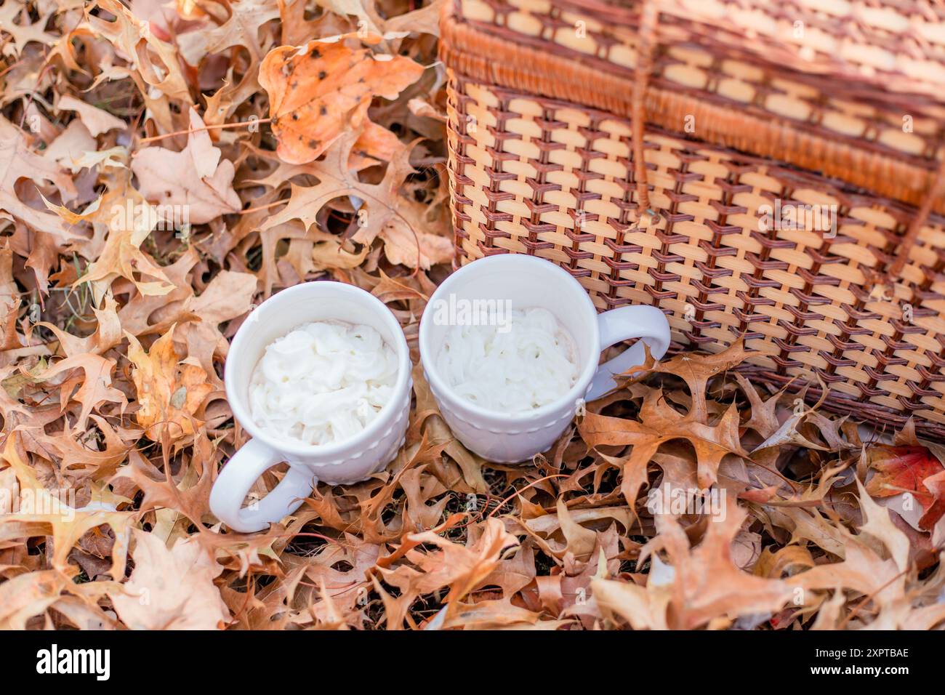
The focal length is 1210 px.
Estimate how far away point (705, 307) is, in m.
0.616
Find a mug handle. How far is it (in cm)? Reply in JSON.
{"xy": [245, 480], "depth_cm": 58.5}
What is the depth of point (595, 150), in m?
0.559
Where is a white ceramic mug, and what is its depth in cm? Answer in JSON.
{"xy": [570, 316], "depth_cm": 62.3}
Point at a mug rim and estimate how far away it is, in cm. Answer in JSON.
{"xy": [344, 443], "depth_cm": 58.3}
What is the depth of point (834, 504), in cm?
62.1
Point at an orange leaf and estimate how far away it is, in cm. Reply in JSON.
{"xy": [329, 93], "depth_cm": 67.5}
